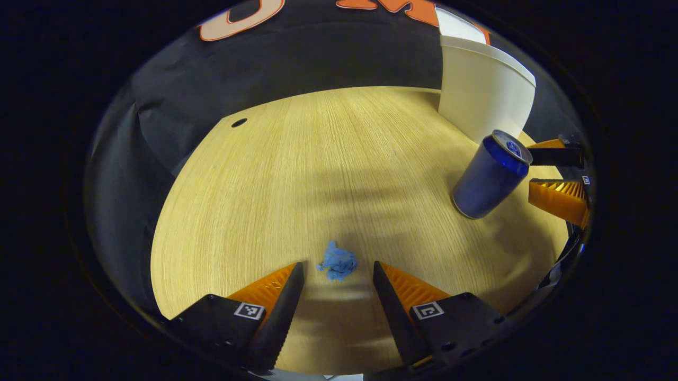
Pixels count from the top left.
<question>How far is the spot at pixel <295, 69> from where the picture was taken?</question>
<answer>340mm</answer>
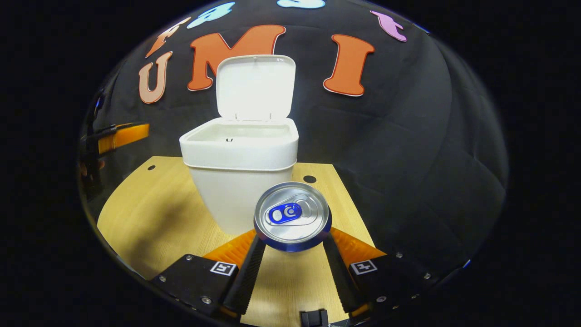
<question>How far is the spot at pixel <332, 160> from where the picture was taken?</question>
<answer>676mm</answer>
